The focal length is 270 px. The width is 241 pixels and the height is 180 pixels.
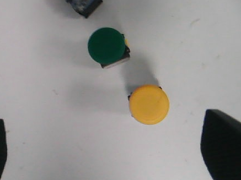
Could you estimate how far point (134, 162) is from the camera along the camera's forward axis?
13.55 inches

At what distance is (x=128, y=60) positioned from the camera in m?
0.35

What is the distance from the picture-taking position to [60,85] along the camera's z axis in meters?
0.36

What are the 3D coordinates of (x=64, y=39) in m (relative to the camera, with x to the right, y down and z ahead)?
(-0.075, -0.067, 0.357)

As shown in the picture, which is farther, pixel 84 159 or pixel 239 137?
pixel 84 159

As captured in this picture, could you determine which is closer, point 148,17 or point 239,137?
point 239,137

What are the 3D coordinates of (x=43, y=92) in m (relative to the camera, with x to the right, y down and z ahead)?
(-0.102, 0.003, 0.359)

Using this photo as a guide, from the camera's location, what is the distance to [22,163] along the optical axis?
14.18 inches

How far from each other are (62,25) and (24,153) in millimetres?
176

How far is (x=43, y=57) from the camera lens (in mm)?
360

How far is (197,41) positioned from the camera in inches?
13.31

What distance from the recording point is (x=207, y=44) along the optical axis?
0.34 metres

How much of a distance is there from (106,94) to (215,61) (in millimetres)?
142

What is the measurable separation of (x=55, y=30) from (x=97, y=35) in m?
0.11

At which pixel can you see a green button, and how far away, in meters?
(107, 47), 0.276 meters

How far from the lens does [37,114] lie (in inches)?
14.15

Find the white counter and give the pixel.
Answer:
(222, 24)

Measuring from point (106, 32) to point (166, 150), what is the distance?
0.16 metres

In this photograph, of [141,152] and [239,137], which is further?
[141,152]
